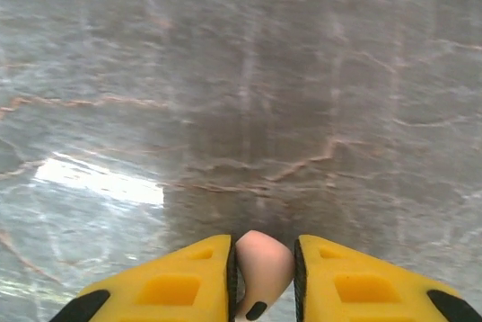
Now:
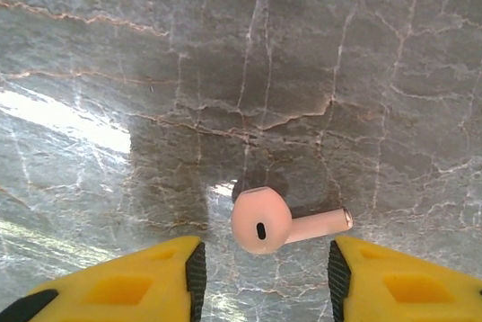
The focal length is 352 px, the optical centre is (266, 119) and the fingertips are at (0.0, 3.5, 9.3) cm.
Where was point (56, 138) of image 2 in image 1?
[81, 214]
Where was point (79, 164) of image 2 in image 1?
[103, 236]
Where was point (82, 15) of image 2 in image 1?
[90, 99]
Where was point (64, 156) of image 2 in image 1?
[89, 231]
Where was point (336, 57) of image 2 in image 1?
[332, 99]
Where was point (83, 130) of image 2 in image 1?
[103, 204]
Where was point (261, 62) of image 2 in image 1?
[259, 116]
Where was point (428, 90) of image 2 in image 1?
[432, 117]
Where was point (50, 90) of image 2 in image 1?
[70, 170]
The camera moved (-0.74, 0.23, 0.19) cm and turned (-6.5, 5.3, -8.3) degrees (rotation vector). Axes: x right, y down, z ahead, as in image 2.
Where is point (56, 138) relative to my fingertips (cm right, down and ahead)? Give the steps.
In image 1: (81, 214)
Lens distortion: small
With the camera's turn undone = (81, 214) rotated by (6.5, -5.3, 8.3) degrees = (32, 146)
Parallax in x = 32 - 56 = -24 px
Pixels from centre = 32 - 266 = -234 px
Depth = (focal length * move right - pixels from centre * move ahead) / parallax = (352 * (-0.74) - (-234) * 0.19) / (-24) = (-260.48 - (-44.46)) / (-24) = -216.02 / (-24) = 9.0 cm
Right of the camera = (x - centre x) * depth / focal length = (56 - 266) * 9.0 / 352 = -5.4 cm
Down from the camera = (y - centre y) * depth / focal length = (138 - 119) * 9.0 / 352 = 0.5 cm
From the fingertips = (right, down, depth) - fingertips = (-5.4, 0.5, 9.0) - (0.0, 3.5, 9.3) = (-5.4, -3.0, -0.3) cm
Is that point where the fingertips would close? no
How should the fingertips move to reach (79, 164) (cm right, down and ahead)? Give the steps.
In image 1: (103, 236)
Lens distortion: small
With the camera's turn undone = (103, 236) rotated by (6.5, -5.3, 8.3) degrees = (54, 171)
Parallax in x = 54 - 79 = -25 px
Pixels from centre = 54 - 266 = -212 px
Depth = (focal length * move right - pixels from centre * move ahead) / parallax = (352 * (-0.74) - (-212) * 0.19) / (-25) = (-260.48 - (-40.28)) / (-25) = -220.2 / (-25) = 8.8 cm
Right of the camera = (x - centre x) * depth / focal length = (79 - 266) * 8.8 / 352 = -4.7 cm
Down from the camera = (y - centre y) * depth / focal length = (164 - 119) * 8.8 / 352 = 1.1 cm
From the fingertips = (right, down, depth) - fingertips = (-4.7, 1.1, 8.8) - (0.0, 3.5, 9.3) = (-4.7, -2.4, -0.5) cm
Is that point where the fingertips would close? no
